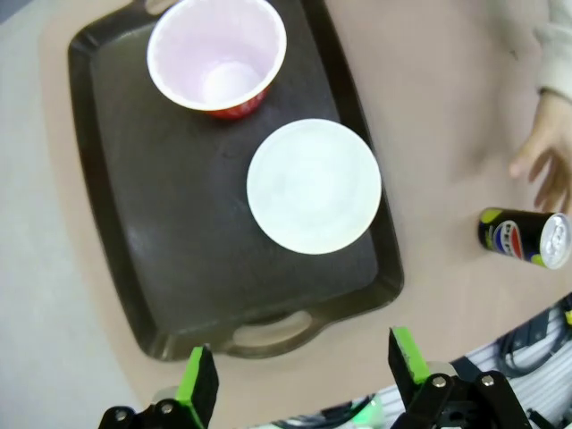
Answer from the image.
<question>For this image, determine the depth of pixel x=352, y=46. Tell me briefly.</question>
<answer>About 31.0 cm from the camera.</answer>
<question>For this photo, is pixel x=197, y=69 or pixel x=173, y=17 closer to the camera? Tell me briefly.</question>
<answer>pixel x=173, y=17</answer>
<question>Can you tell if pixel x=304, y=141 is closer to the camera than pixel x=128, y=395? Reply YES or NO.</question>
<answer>YES</answer>
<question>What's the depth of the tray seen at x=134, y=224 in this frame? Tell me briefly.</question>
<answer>Approximately 31.6 cm.</answer>
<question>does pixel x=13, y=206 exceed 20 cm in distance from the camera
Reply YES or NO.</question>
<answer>YES</answer>
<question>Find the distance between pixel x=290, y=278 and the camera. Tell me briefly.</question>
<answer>About 32.7 cm from the camera.</answer>
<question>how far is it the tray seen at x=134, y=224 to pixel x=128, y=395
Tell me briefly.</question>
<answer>Somewhere around 23.0 cm.</answer>
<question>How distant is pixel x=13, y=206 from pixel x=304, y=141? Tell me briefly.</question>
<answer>Roughly 37.6 cm in a straight line.</answer>
